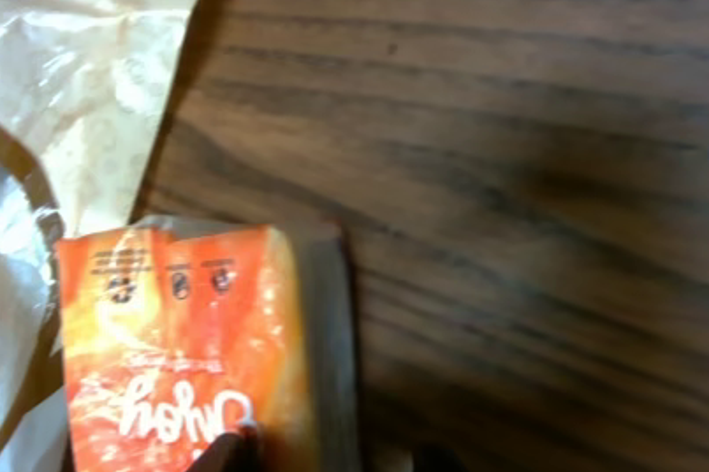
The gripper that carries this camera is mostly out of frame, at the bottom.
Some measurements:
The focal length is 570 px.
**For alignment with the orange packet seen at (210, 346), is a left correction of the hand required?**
yep

